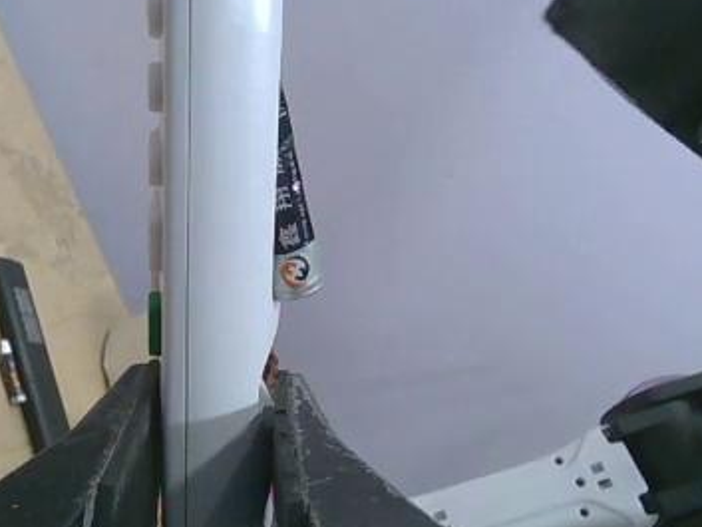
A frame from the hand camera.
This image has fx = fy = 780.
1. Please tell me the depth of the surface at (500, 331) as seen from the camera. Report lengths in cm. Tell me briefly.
About 79.6 cm from the camera.
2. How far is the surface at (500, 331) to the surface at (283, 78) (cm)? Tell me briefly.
About 33.1 cm.
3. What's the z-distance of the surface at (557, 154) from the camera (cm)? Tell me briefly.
Around 77.2 cm.
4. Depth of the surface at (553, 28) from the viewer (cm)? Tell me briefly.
Depth: 18.4 cm.
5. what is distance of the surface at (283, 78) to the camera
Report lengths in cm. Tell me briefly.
Approximately 76.2 cm.
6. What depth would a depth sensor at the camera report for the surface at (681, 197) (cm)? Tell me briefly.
The surface at (681, 197) sits about 77.7 cm away.
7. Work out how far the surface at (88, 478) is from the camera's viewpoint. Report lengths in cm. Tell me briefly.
The surface at (88, 478) sits about 9.0 cm away.
